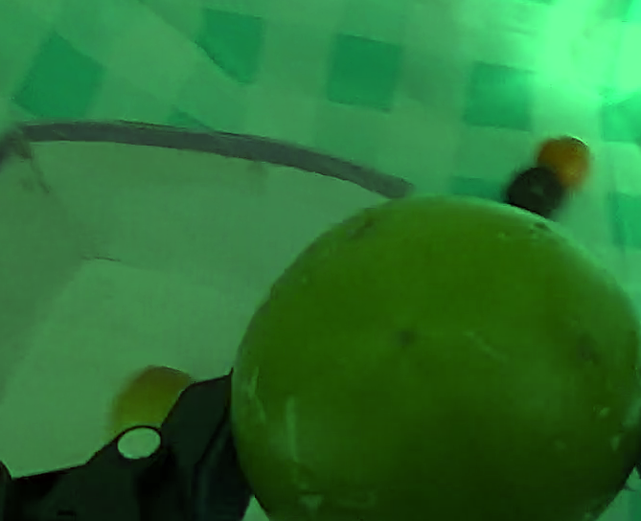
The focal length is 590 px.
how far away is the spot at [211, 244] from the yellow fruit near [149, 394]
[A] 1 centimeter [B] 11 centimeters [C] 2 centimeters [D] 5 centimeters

B

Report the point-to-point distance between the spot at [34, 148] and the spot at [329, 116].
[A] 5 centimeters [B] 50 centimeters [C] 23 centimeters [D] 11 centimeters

C

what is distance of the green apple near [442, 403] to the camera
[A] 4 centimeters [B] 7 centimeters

B

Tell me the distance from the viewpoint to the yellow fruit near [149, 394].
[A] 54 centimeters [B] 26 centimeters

B

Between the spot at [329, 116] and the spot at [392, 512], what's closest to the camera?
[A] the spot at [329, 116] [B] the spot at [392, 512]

B

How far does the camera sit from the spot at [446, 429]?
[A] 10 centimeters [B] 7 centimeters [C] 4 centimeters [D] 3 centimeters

B

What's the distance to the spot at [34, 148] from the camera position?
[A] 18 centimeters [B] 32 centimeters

B

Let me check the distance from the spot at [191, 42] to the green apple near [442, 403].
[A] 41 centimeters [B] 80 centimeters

A

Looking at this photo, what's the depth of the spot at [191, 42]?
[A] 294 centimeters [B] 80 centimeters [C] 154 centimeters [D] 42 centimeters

D

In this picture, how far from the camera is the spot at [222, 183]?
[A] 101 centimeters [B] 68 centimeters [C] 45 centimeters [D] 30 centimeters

D

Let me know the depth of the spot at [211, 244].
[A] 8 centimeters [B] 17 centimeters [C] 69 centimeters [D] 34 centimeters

D

